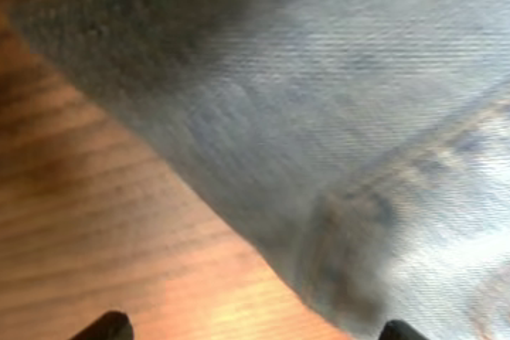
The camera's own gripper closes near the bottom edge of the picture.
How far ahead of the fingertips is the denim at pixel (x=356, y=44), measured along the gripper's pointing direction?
Around 3.7 cm forward.
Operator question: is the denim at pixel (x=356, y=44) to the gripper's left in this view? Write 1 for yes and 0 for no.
0
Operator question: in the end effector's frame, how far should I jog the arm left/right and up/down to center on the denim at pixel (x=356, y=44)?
Shift 2.3 cm right and 5.2 cm up.
